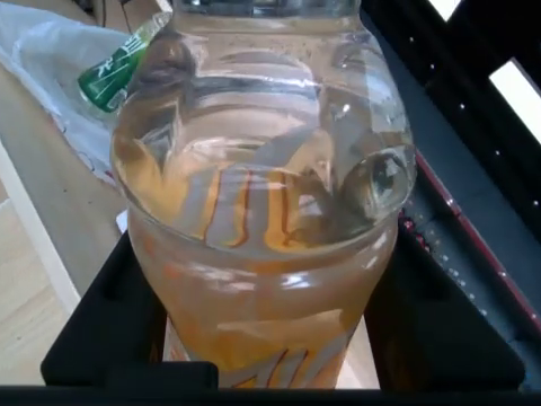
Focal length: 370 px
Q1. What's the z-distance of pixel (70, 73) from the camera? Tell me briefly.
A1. The camera's distance to pixel (70, 73) comes out to 516 millimeters.

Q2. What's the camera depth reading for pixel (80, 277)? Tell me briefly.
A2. Measured from the camera, pixel (80, 277) is 318 millimeters away.

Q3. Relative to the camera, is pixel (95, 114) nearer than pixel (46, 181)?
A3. no

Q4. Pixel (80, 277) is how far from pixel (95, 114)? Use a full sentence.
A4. A straight line from pixel (95, 114) to pixel (80, 277) would be 304 millimeters long.

